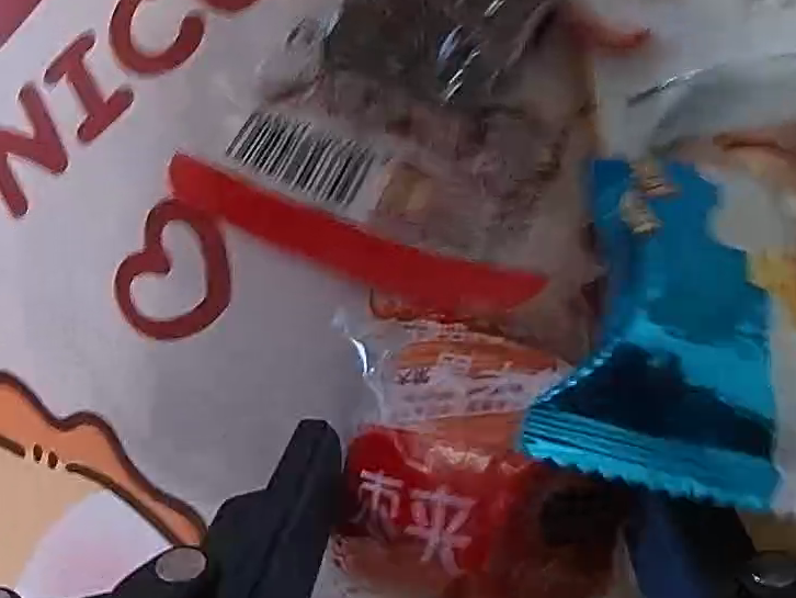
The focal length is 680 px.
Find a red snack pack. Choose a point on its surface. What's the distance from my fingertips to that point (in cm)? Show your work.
Where the fingertips would meet: at (465, 444), depth ≈ 13.1 cm
Red snack pack: at (468, 522), depth ≈ 9.6 cm
Forward = object depth - fingertip depth = 9.6 - 13.1 = -3.5 cm
Right of the fingertips ≈ 0.0 cm
Down from the fingertips ≈ 0.3 cm
Total distance = sqrt(forward^2 + right^2 + down^2) = sqrt((-3.5)^2 + 0.0^2 + 0.3^2) = 3.5 cm
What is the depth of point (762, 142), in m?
0.139
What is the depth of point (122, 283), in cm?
13.5
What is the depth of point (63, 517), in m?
0.126
